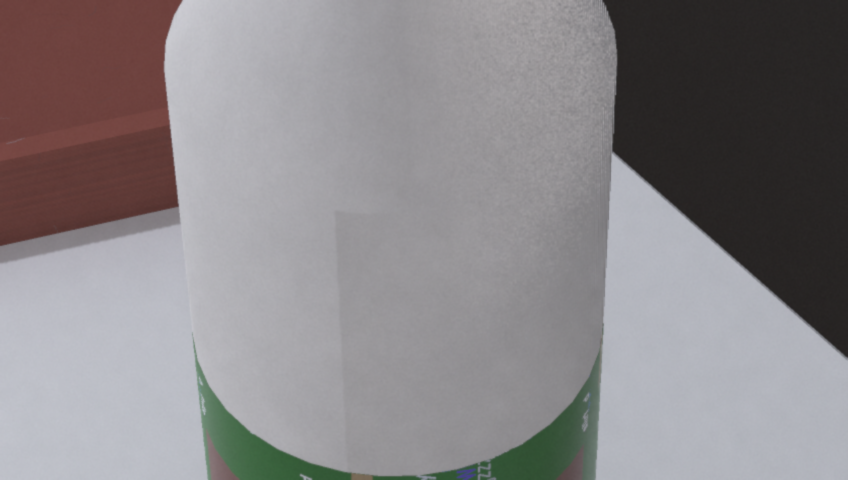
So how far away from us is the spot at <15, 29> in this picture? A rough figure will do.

approximately 897 millimeters

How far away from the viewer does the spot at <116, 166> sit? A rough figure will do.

approximately 828 millimeters

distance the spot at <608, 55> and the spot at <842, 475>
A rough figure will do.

approximately 261 millimeters

